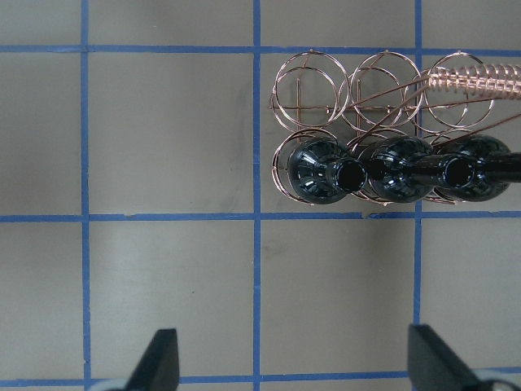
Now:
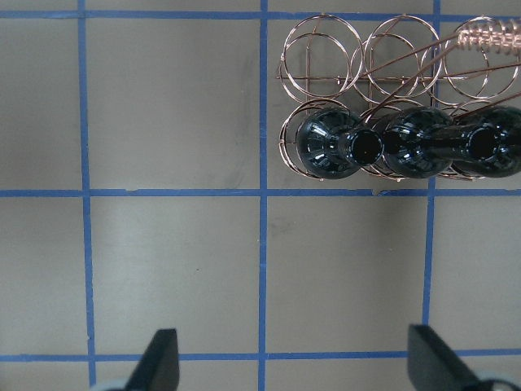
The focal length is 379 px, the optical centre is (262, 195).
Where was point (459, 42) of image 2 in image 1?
[430, 84]
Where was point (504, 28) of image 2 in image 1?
[468, 72]
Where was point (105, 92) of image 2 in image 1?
[105, 121]
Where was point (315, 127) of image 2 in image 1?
[305, 155]
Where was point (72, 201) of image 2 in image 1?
[71, 226]
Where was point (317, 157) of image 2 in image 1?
[306, 184]
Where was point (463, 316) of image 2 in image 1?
[453, 335]
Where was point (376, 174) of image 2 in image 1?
[364, 198]
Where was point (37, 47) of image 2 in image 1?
[40, 79]
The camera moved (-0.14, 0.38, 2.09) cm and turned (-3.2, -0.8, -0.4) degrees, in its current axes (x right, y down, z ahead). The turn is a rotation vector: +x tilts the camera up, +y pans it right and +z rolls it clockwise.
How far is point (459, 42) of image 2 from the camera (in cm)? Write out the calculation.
In image 1: (430, 84)
Lens distortion: small
With the camera's turn undone = (430, 84) rotated by (3.2, 0.8, 0.4) degrees = (440, 61)
Shift in x = 440 − 459 = -19 px
Pixels from centre = 440 − 262 = 178 px
Depth = (focal length × move right − pixels from centre × move ahead) / shift = (379 × (-0.14) − 178 × 2.09) / (-19) = (-53.06 − 372.02) / (-19) = -425.08 / (-19) = 22.4 cm
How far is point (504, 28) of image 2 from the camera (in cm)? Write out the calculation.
In image 1: (468, 72)
Lens distortion: small
With the camera's turn undone = (468, 72) rotated by (3.2, 0.8, 0.4) degrees = (480, 49)
Shift in x = 480 − 504 = -24 px
Pixels from centre = 480 − 262 = 218 px
Depth = (focal length × move right − pixels from centre × move ahead) / shift = (379 × (-0.14) − 218 × 2.09) / (-24) = (-53.06 − 455.62) / (-24) = -508.68 / (-24) = 21.2 cm
